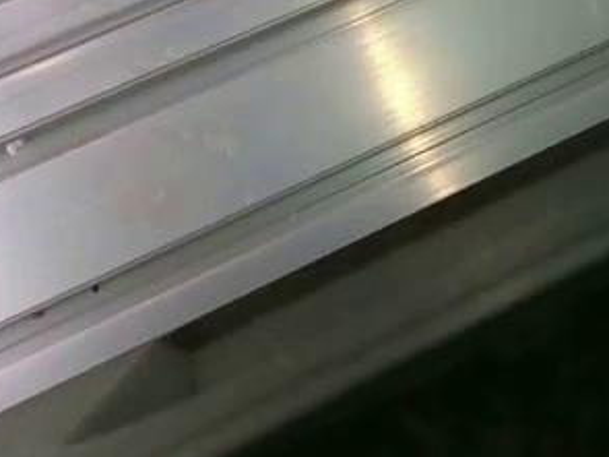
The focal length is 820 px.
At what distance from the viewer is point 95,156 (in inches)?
7.76

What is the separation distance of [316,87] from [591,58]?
75 millimetres

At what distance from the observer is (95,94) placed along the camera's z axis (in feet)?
0.647

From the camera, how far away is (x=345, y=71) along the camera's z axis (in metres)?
0.209

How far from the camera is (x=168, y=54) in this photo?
0.658ft

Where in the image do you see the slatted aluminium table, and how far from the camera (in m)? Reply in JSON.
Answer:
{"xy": [240, 56], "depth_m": 0.204}

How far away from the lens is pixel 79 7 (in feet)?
0.647

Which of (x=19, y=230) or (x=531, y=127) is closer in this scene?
(x=19, y=230)

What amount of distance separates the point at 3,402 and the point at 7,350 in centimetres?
1.2

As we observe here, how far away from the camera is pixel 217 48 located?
203 mm

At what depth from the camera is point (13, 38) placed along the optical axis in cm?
19.4

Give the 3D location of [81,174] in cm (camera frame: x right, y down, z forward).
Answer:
(-5.4, -1.3, 19.6)

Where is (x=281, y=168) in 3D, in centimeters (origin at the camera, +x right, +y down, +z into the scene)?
(-0.6, -1.5, 20.5)

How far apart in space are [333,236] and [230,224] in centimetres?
2.6

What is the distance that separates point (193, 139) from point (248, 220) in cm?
2.4

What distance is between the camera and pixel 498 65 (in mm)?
215
